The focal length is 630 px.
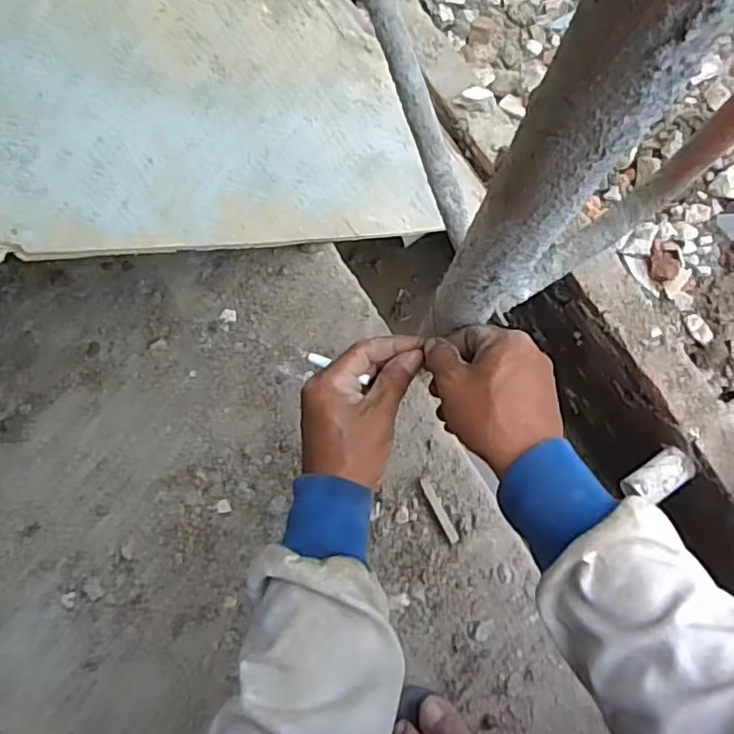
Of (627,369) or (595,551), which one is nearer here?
(595,551)

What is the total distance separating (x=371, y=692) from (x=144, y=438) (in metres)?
0.35

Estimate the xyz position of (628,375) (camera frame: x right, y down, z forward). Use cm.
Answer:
(45.6, 1.0, 108.0)

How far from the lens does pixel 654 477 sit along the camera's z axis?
40.73 inches

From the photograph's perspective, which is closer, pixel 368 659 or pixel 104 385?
pixel 368 659

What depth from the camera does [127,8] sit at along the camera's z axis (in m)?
0.64

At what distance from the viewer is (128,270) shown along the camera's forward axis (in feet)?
2.22

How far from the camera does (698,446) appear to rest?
3.332 ft

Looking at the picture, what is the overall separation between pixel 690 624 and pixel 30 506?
0.56m

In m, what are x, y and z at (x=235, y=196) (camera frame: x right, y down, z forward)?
(-0.120, -0.160, 0.573)

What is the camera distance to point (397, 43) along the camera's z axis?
40.5 cm

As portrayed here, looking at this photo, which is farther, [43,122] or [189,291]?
[189,291]

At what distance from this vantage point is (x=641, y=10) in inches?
6.21

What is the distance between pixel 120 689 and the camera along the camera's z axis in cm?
58.6

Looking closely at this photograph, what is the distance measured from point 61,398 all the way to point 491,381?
453 millimetres

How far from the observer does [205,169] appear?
56.6cm

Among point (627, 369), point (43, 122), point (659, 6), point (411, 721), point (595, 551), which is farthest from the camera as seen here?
point (627, 369)

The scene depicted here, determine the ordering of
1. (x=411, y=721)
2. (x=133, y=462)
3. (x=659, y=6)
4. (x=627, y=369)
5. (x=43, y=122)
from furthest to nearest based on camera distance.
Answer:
(x=627, y=369), (x=133, y=462), (x=411, y=721), (x=43, y=122), (x=659, y=6)

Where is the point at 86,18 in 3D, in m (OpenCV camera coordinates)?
(-0.265, -0.332, 0.573)

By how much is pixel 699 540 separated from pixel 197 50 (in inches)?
41.89

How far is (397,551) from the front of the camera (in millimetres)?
607

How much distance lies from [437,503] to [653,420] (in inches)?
24.99

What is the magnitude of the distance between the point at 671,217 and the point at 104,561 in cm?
103.7
